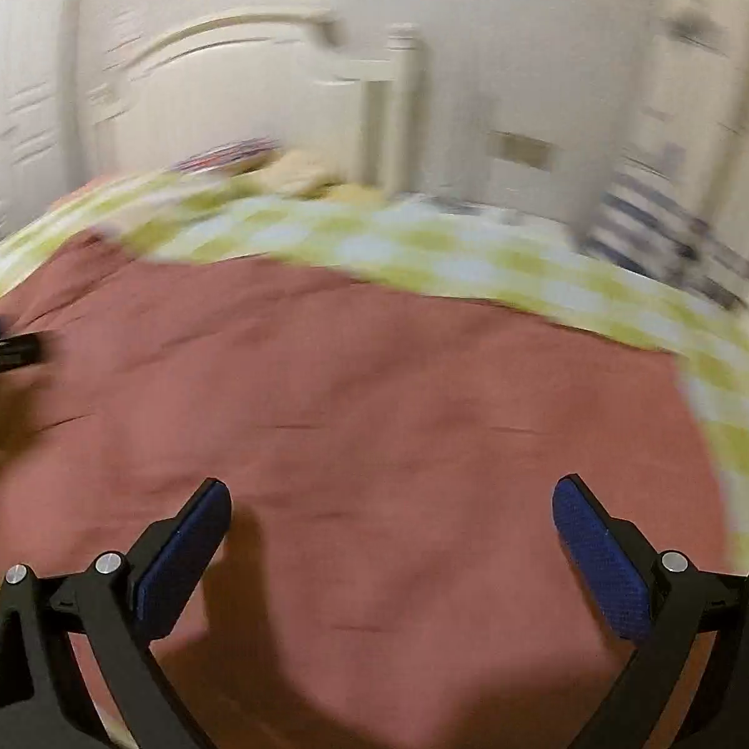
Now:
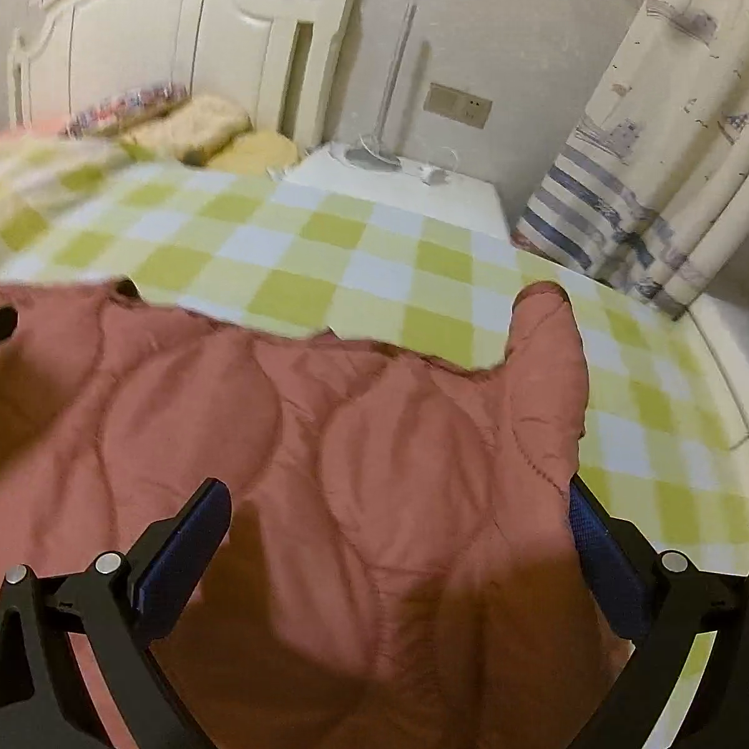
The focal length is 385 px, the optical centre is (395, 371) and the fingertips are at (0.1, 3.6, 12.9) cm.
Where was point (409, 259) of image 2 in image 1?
[480, 258]
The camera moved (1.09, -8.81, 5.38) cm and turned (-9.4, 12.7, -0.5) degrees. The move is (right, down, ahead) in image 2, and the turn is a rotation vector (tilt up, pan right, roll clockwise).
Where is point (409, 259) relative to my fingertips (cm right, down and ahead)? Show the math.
Match in image 1: (480, 258)
Lens distortion: small
Corrected for the turn = (480, 258) rotated by (9.4, -12.7, 0.5) degrees = (397, 189)
Shift in y = 189 - 259 = -70 px
Pixels from centre = 189 - 371 = -182 px
Depth = (focal length * move down - pixels from centre * move ahead) / shift = (385 * (-8.81) - (-182) * 5.38) / (-70) = (-3391.85 - (-979.16)) / (-70) = -2412.69 / (-70) = 34.5 cm
Right of the camera ≈ 1.3 cm
Down from the camera ≈ -10.2 cm
Offset = (right, down, depth) - fingertips = (1.3, -10.2, 34.5) - (0.1, 3.6, 12.9) = (1.2, -13.8, 21.6) cm
If I closed now, would that point be between the fingertips? no
